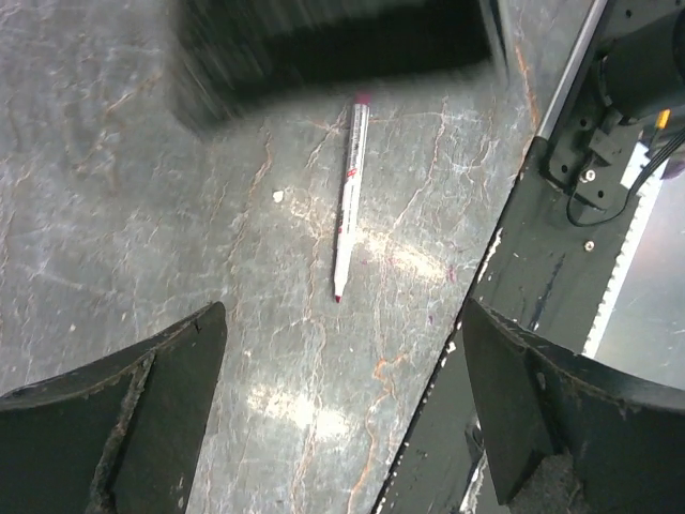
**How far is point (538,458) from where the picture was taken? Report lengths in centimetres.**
9.1 cm

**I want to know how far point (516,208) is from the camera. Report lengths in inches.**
12.3 in

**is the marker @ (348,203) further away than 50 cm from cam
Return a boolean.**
false

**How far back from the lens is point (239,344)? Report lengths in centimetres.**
25.6 cm

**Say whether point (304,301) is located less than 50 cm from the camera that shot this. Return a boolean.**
true

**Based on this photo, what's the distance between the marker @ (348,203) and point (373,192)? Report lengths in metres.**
0.020 m

